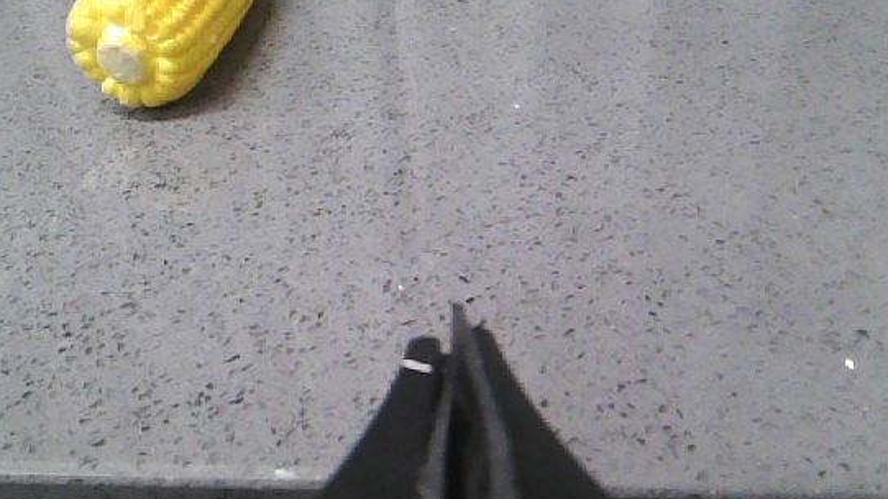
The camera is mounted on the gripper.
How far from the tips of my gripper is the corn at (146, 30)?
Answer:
21.9 cm.
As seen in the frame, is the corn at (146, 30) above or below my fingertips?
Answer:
Above.
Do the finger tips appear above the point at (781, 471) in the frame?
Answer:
Yes.
